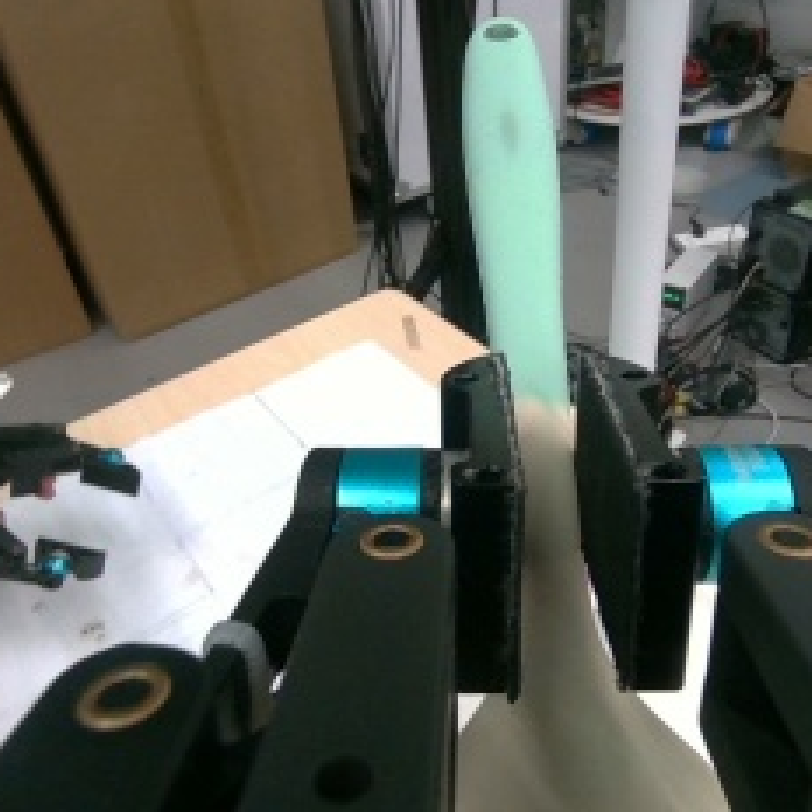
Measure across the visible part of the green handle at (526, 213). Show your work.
True size ≈ 1.7 cm
Endpoints: (471, 217), (559, 211)
Apparent size = √((559 - 471)² + (217 - 211)²) = 88 px
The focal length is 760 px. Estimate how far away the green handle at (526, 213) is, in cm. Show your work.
Distance = focal length · true size / apparent size = 760 · 1.7 / 88 = 14.7 cm
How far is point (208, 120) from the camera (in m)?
1.867
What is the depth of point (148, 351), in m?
1.974
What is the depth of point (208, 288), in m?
2.074
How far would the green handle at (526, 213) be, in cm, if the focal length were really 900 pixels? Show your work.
Distance = focal length · true size / apparent size = 900 · 1.7 / 88 = 17.4 cm
